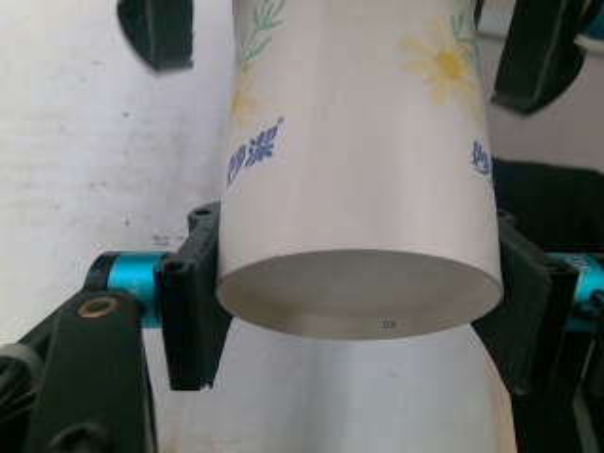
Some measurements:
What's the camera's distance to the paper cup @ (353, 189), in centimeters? approximately 6.1 cm
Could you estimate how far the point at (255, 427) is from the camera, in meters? approximately 0.179 m
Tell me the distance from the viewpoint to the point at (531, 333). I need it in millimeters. approximately 70 mm
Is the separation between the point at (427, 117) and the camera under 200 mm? yes
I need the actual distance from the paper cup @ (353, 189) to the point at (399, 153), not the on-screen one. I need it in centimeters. approximately 1.0 cm
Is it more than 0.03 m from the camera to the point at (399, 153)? yes
